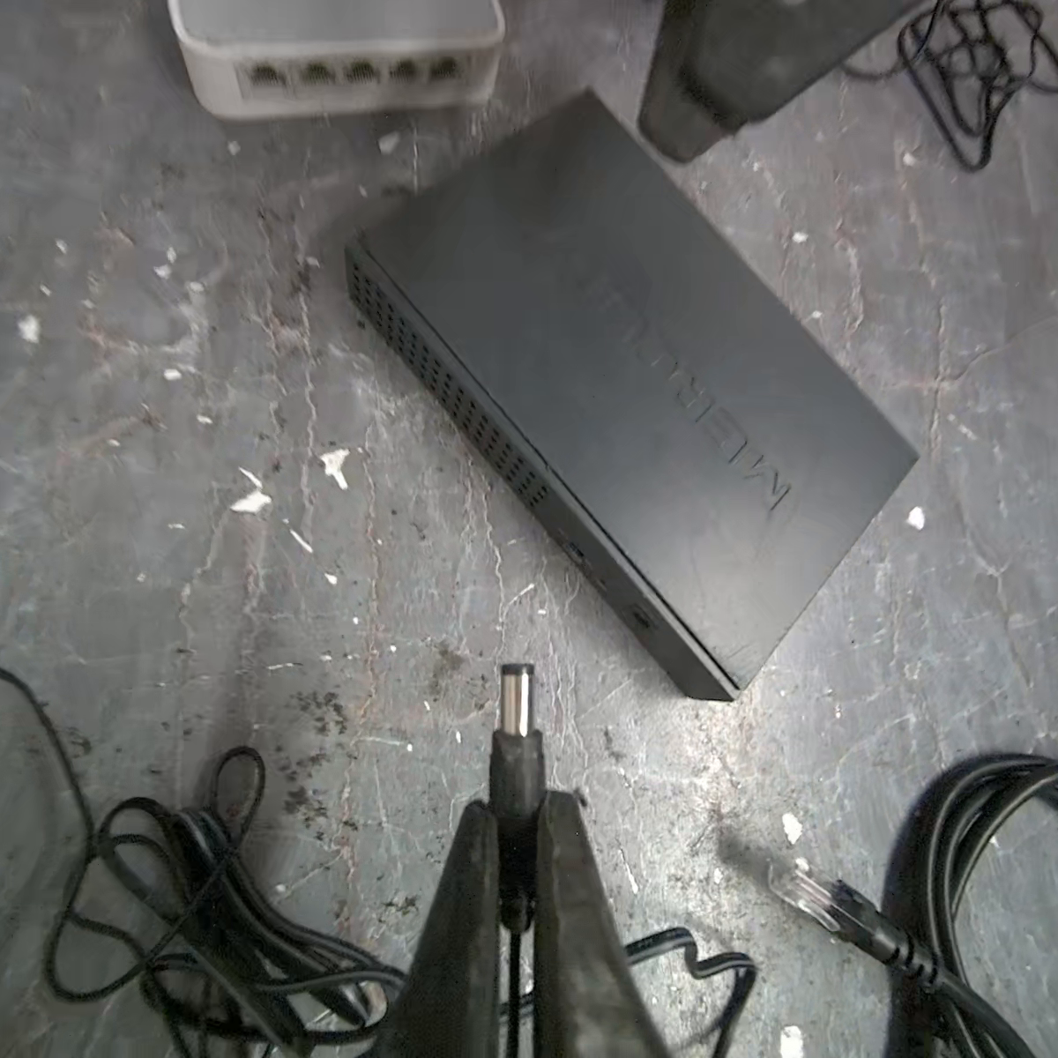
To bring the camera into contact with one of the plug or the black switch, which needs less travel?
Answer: the plug
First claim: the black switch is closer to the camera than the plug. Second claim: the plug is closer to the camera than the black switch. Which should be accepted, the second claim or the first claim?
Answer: the second claim
